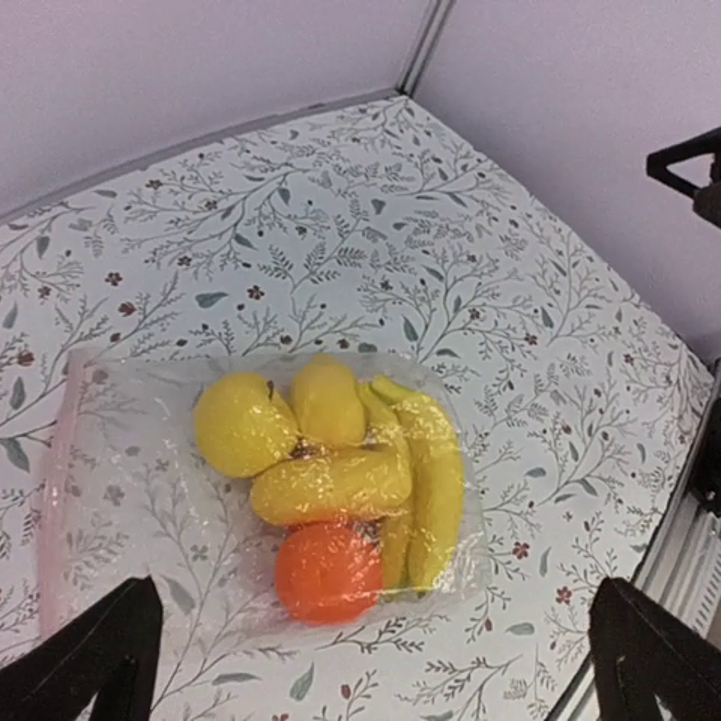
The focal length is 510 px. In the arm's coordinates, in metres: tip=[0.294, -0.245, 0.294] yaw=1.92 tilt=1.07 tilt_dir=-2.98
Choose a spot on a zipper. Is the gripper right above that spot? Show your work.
Zipper: pixel (60, 496)
Spot straight below the gripper: (244, 640)
Error right in the image ≈ -0.153 m
Error up in the image ≈ 0.086 m
Image right, in the arm's axes = (cos(yaw), sin(yaw)) = (cos(1.92), sin(1.92)) = (-0.342, 0.940)
Image up, in the arm's axes = (-sin(yaw), cos(yaw)) = (-0.940, -0.342)
Move = error right × image right + error up × image up = -0.153 × (-0.342, 0.940) + 0.086 × (-0.940, -0.342) = (-0.029, -0.173) m
Target = tip + move = (0.294, -0.245) + (-0.029, -0.173) = (0.265, -0.418) m
Distance to move = √((-0.029)² + (-0.173)²) = 0.175 m
Lined up (within 0.02 m)? 0.175 ≥ 0.02, so no
